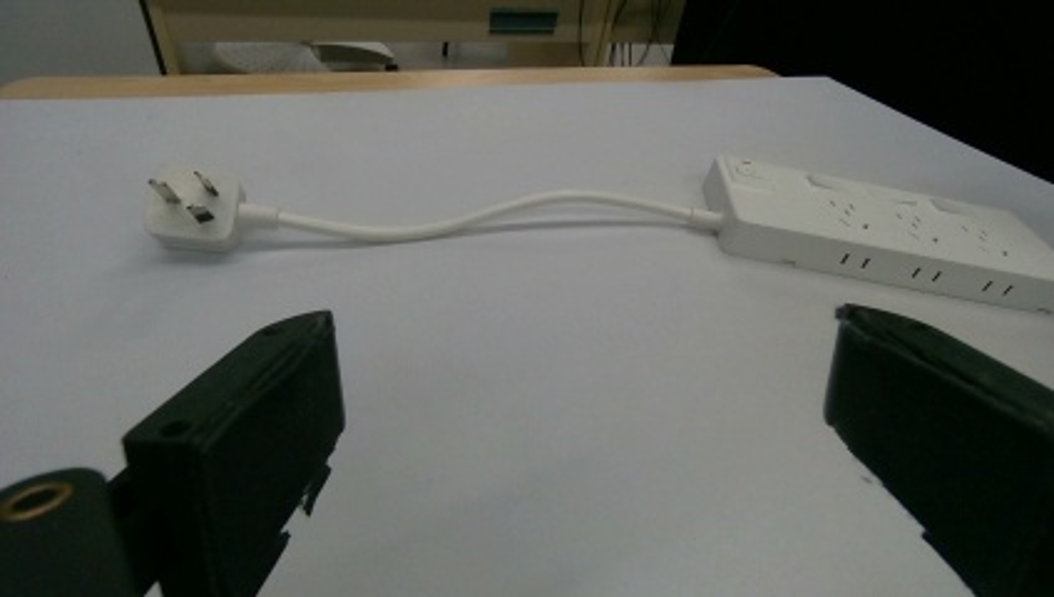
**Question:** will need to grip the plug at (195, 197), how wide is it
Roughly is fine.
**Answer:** about 4 centimeters

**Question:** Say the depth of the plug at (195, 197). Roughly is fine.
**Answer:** about 24 centimeters

